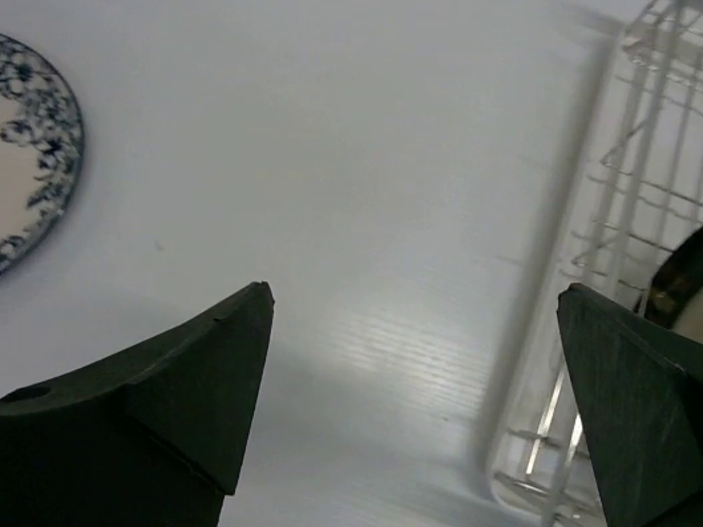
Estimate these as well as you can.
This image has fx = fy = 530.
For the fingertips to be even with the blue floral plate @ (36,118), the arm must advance 24.4 centimeters.
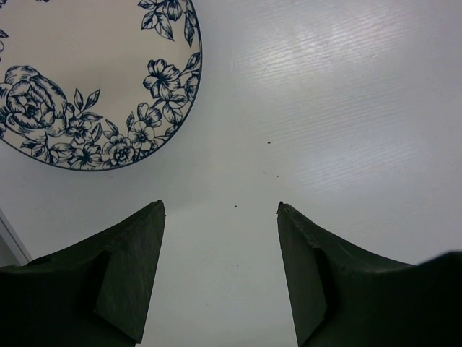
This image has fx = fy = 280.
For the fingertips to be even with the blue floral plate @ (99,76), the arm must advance 15.9 centimeters.
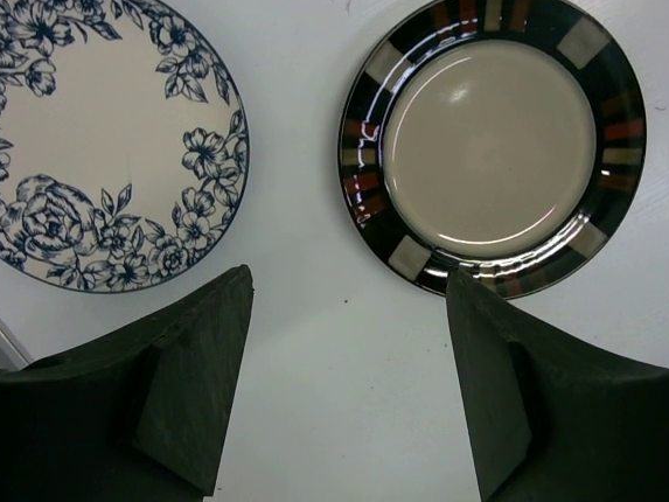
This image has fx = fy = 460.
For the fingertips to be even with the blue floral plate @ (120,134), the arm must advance 17.8 centimeters.
